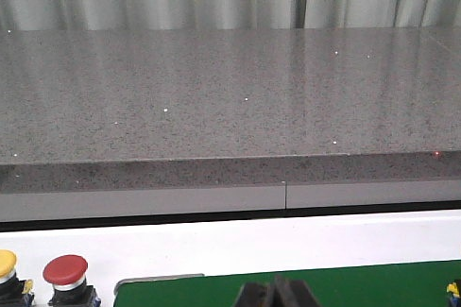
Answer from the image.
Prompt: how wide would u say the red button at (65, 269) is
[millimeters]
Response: That'd be about 37 mm.

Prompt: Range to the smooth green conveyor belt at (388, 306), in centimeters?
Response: I'd estimate 39.9 cm.

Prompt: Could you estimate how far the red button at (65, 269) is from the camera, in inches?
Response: It's roughly 16.8 in from the lens.

